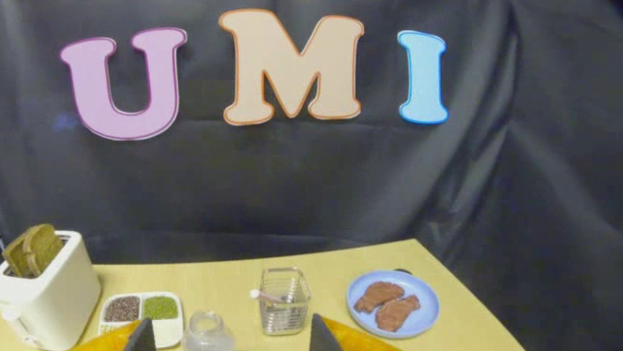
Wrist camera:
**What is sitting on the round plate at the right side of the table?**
Two brown pieces that look like meat

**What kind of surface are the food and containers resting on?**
A light yellowish wooden-looking tabletop

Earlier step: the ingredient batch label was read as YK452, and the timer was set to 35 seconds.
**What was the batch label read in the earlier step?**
The batch label was YK452.

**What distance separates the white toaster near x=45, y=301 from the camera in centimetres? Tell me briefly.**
The camera is 27.0 cm from the white toaster near x=45, y=301.

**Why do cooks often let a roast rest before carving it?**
So it keeps more of its juices

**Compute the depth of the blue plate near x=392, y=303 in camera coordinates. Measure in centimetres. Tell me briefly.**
Around 53.7 cm.

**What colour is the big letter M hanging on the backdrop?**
The letter M is tan with an orange edge.

